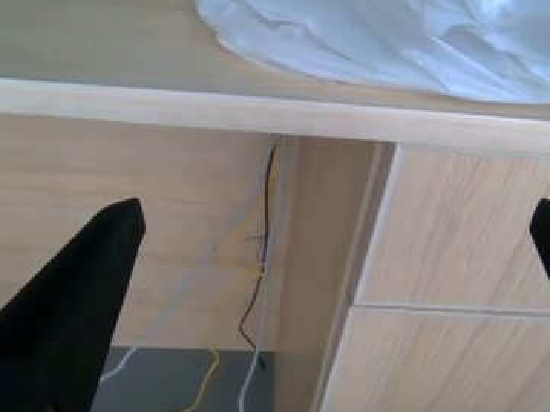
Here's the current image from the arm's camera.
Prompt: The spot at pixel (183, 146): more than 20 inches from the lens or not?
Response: yes

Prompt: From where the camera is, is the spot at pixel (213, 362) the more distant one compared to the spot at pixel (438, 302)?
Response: yes

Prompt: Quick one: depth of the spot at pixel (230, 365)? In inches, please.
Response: 45 inches

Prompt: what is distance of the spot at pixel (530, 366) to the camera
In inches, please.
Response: 15 inches

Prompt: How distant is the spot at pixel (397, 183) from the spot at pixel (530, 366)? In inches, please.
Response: 8 inches

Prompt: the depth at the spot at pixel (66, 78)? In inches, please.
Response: 9 inches

